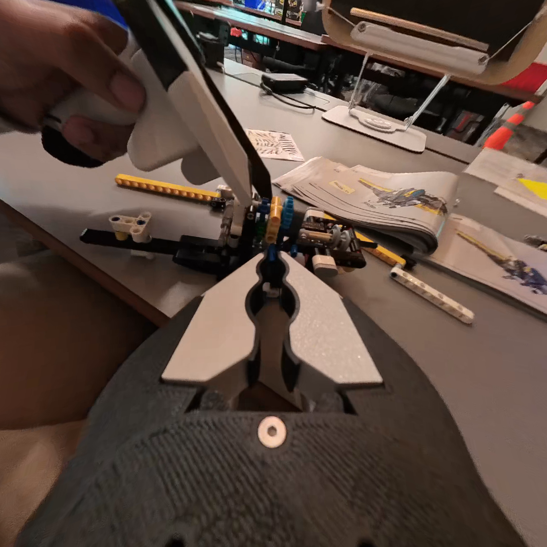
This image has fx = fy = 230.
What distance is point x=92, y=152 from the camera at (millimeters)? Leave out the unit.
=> 153
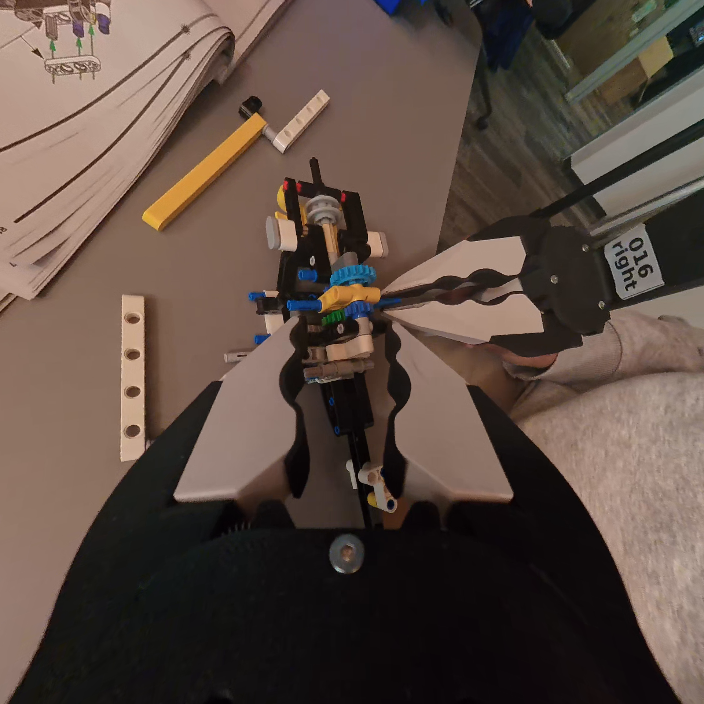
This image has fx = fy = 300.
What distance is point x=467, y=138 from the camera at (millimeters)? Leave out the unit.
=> 1745
